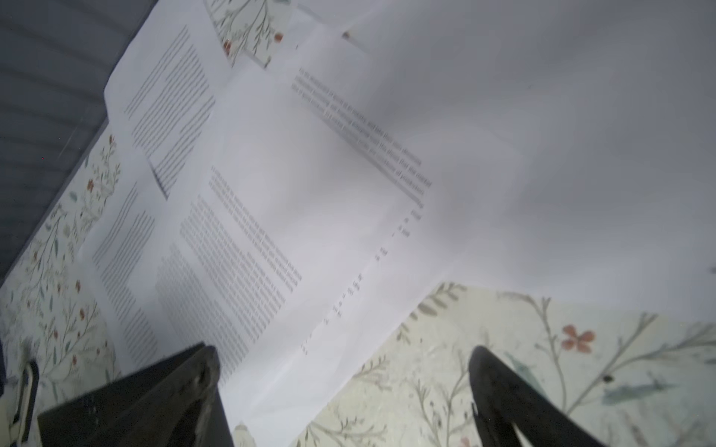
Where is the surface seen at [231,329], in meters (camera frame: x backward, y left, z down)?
(-0.237, 0.108, 0.098)

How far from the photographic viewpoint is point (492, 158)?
14.5 cm

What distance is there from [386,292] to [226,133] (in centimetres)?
20.0

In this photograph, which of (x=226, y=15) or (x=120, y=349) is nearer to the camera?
(x=226, y=15)

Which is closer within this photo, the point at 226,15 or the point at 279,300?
the point at 279,300

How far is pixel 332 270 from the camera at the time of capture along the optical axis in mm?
191

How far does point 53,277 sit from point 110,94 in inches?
12.43

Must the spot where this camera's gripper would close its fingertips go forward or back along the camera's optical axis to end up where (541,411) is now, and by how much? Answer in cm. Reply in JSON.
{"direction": "back", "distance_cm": 2.9}

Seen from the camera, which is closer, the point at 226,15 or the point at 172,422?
the point at 172,422

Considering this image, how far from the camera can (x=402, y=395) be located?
0.17 meters

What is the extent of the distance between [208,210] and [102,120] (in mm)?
300

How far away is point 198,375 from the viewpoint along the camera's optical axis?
79 mm

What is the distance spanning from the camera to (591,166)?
126 millimetres

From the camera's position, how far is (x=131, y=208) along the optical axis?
31.3 cm

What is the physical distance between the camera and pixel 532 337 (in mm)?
137

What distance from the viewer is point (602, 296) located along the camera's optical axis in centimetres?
12.5

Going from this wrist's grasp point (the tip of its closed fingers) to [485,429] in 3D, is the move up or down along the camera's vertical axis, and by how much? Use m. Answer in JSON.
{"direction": "down", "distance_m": 0.018}

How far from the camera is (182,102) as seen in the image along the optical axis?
0.886 ft

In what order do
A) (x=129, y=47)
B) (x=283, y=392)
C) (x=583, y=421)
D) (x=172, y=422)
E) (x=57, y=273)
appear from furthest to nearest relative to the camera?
1. (x=57, y=273)
2. (x=129, y=47)
3. (x=283, y=392)
4. (x=583, y=421)
5. (x=172, y=422)

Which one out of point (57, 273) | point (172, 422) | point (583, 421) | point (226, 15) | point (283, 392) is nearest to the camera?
point (172, 422)

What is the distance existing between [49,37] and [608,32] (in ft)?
1.62

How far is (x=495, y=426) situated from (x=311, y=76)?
220 mm

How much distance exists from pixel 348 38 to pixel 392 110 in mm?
65

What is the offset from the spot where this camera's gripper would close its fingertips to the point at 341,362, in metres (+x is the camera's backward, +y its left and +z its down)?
(-0.093, 0.002, 0.051)

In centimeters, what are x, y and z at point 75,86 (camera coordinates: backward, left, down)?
(-32.9, 35.5, -16.3)

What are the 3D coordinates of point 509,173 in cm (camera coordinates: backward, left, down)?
(-14.2, -9.3, -2.4)

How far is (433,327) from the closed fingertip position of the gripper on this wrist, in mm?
88
